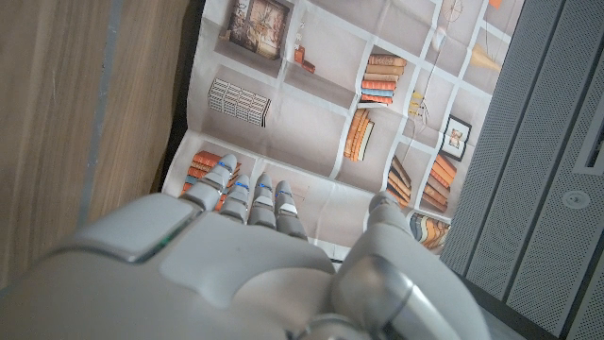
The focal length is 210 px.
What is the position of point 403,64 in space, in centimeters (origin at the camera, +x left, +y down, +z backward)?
(-28.8, -27.9, -57.2)

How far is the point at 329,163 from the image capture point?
1.865 ft

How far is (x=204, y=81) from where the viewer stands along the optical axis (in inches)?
18.26

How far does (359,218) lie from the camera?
618mm

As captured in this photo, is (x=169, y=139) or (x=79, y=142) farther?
(x=169, y=139)

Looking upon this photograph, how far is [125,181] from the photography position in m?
0.374

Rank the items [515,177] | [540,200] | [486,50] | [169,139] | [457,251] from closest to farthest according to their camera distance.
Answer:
[169,139]
[486,50]
[540,200]
[515,177]
[457,251]

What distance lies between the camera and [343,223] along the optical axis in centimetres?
60.8

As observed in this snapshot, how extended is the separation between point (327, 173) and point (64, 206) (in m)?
0.484

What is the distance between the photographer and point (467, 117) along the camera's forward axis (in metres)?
0.640

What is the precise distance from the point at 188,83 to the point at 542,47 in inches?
67.70

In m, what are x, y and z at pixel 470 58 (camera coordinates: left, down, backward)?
(-0.500, -0.313, -0.607)

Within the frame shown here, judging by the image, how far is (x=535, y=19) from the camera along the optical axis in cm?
115.2

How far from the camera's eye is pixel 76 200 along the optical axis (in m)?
0.268

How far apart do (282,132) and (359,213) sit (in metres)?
0.312

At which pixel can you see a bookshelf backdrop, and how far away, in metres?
[378,85], 0.570 metres

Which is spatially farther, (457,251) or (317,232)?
(457,251)

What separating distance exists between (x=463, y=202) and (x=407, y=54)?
3.698ft
